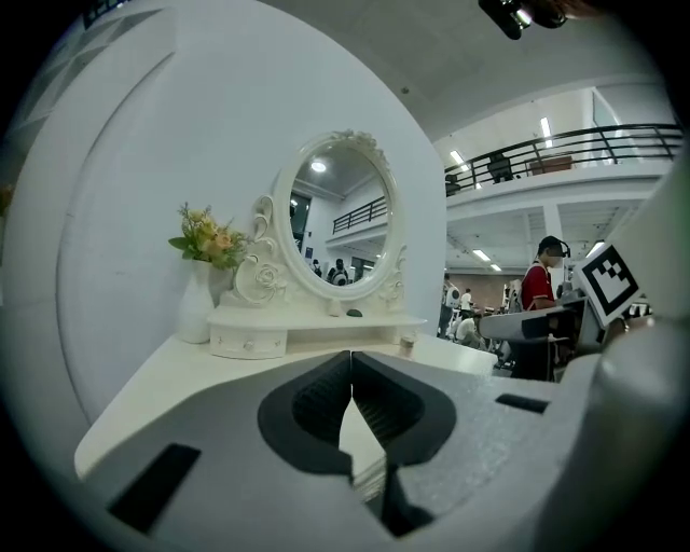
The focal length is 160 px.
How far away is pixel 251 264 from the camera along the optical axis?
407 mm

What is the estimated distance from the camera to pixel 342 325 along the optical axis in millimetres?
428

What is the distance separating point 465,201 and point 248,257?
10.570 feet

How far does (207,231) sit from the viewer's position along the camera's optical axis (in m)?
0.284

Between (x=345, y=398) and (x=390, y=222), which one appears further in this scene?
(x=390, y=222)

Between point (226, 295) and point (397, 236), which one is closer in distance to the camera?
point (226, 295)

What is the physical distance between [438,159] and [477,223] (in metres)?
2.276

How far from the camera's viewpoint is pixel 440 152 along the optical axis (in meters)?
3.670

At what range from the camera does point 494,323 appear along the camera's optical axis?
0.142m

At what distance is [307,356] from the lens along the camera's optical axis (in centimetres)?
38.8

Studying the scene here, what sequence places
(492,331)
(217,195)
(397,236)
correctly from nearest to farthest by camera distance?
(492,331) → (217,195) → (397,236)

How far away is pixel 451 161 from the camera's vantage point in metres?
3.785

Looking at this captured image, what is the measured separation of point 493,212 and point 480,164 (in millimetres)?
1367

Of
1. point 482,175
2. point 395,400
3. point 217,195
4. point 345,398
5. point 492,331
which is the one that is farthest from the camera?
point 482,175

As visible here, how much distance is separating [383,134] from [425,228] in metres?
0.540

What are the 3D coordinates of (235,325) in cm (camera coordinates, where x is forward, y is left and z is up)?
(28.5, 22.4, -10.4)

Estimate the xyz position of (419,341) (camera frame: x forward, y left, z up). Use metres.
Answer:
(0.609, -0.304, -0.278)

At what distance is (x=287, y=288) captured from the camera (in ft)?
1.522

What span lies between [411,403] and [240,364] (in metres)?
0.358

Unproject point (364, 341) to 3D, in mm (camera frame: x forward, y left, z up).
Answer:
(556, -67, -241)

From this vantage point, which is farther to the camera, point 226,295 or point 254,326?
point 226,295

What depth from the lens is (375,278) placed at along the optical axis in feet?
2.071

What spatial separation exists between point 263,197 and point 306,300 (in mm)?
328
